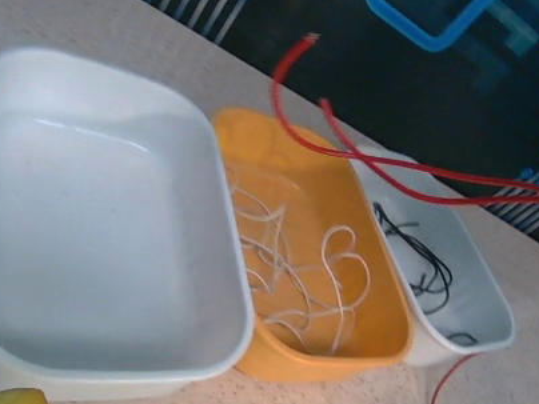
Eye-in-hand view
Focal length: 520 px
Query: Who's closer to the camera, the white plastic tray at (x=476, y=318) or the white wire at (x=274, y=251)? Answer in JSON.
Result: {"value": "white wire"}
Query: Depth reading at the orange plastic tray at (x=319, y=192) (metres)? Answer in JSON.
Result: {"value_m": 0.54}
